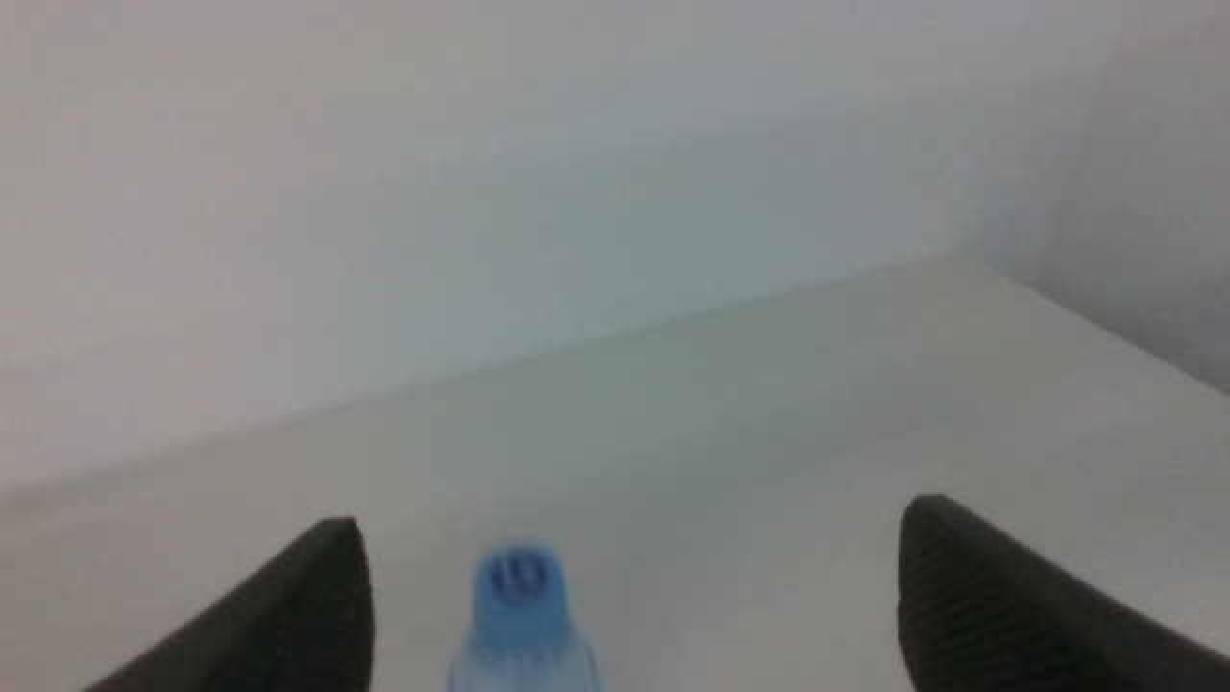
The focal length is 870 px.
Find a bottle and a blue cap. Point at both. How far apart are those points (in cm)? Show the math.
Bottle: at (523, 654), depth ≈ 29.4 cm
Blue cap: at (519, 575), depth ≈ 30.6 cm
Offset in the image plane ≈ 2.3 cm
Depth offset = 30.6 - 29.4 = 1.2 cm
Total distance = sqrt(offset in the image plane^2 + depth offset^2) = sqrt(2.3^2 + 1.2^2) = 2.6 cm
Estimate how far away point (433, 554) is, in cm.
54.4
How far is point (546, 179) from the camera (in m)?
0.627
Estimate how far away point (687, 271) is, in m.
0.733
